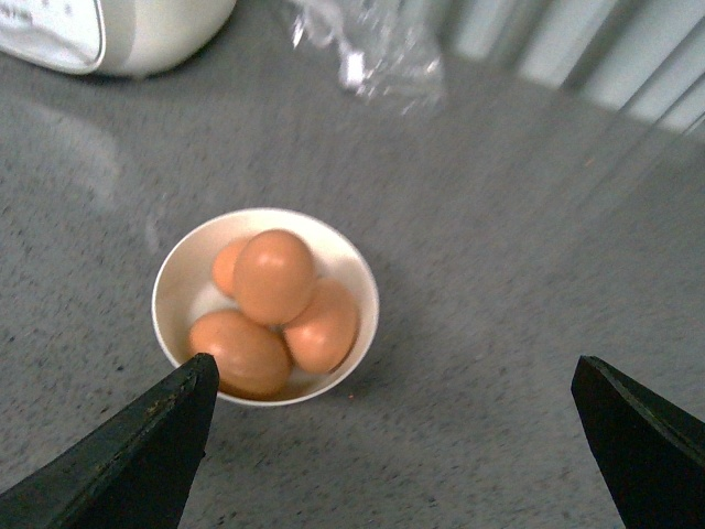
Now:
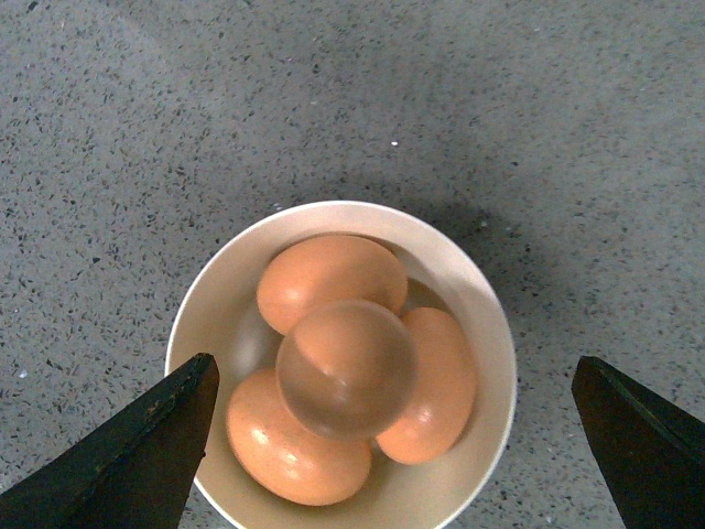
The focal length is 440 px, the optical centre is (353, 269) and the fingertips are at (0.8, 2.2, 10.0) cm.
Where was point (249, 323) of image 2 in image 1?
[205, 288]
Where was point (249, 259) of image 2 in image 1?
[208, 244]
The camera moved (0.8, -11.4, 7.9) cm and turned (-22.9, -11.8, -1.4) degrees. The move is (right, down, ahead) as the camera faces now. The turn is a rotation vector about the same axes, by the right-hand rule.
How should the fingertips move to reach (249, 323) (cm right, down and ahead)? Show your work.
Same point in image 1: (205, 288)
Lens distortion: small
With the camera's turn undone = (205, 288) rotated by (22.9, 11.8, 1.4) degrees = (297, 105)
Parallax in y = 105 - 323 = -218 px
Pixels from centre = 105 - 269 = -164 px
Depth = (focal length × move down - pixels from centre × move ahead) / parallax = (440 × (-11.4) - (-164) × 7.9) / (-218) = (-5016 - (-1295.6)) / (-218) = -3720.4 / (-218) = 17.1 cm
Right of the camera = (x - centre x) × depth / focal length = (249 - 353) × 17.1 / 440 = -4.0 cm
Down from the camera = (y - centre y) × depth / focal length = (323 - 269) × 17.1 / 440 = 2.1 cm
From the fingertips = (right, down, depth) - fingertips = (-4.0, 2.1, 17.1) - (0.8, 2.2, 10.0) = (-4.8, -0.1, 7.1) cm
Is that point where the fingertips would close? no
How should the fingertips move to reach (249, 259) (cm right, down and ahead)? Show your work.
Same point in image 1: (208, 244)
Lens distortion: small
With the camera's turn undone = (208, 244) rotated by (22.9, 11.8, 1.4) degrees = (297, 56)
Parallax in y = 56 - 259 = -203 px
Pixels from centre = 56 - 269 = -213 px
Depth = (focal length × move down - pixels from centre × move ahead) / parallax = (440 × (-11.4) - (-213) × 7.9) / (-203) = (-5016 - (-1682.7)) / (-203) = -3333.3 / (-203) = 16.4 cm
Right of the camera = (x - centre x) × depth / focal length = (249 - 353) × 16.4 / 440 = -3.9 cm
Down from the camera = (y - centre y) × depth / focal length = (259 - 269) × 16.4 / 440 = -0.4 cm
From the fingertips = (right, down, depth) - fingertips = (-3.9, -0.4, 16.4) - (0.8, 2.2, 10.0) = (-4.7, -2.6, 6.4) cm
Is that point where the fingertips would close? no
